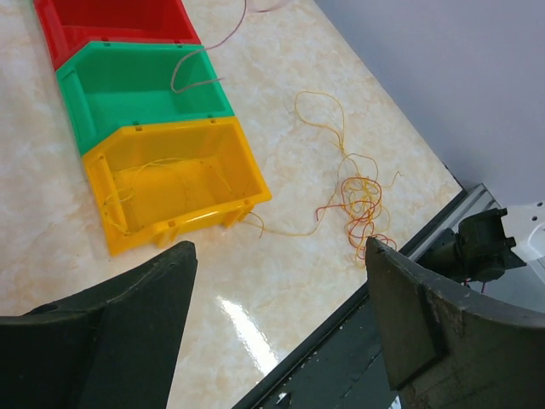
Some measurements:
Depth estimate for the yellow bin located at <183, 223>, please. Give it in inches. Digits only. 13.2
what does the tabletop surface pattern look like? Pale beige, mottled like marble
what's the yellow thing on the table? It's an open plastic bin.
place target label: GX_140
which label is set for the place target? The place target label is GX_140.
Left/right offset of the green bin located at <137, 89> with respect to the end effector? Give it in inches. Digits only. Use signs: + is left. +7.9
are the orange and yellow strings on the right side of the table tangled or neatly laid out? They're tangled together in a loose pile.
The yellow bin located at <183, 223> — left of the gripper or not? yes
